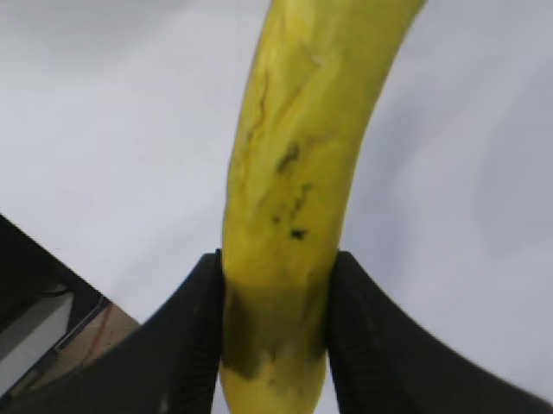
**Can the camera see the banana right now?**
Yes

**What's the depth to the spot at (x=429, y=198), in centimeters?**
34.9 centimeters

